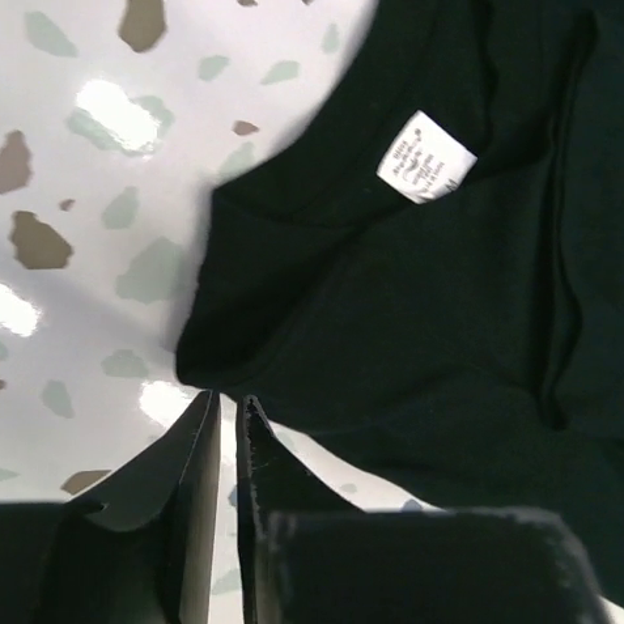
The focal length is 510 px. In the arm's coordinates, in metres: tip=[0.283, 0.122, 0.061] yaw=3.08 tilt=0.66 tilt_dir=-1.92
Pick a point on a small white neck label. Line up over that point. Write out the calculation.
Small white neck label: at (425, 164)
Where the gripper would land: (205, 357)
Offset right in the image: about 0.089 m
Offset up in the image: about 0.074 m
Image right, in the arm's axes = (cos(yaw), sin(yaw)) = (cos(3.08), sin(3.08)) = (-0.998, 0.062)
Image up, in the arm's axes = (-sin(yaw), cos(yaw)) = (-0.062, -0.998)
Move = offset right * image right + offset up * image up = 0.089 * (-0.998, 0.062) + 0.074 * (-0.062, -0.998) = (-0.093, -0.068) m
Target = tip + move = (0.283, 0.122) + (-0.093, -0.068) = (0.190, 0.054) m
Distance to move = sqrt((-0.093)^2 + (-0.068)^2) = 0.115 m
Lined up to begin with (within 0.02 m)? 0.115 >= 0.02, so no
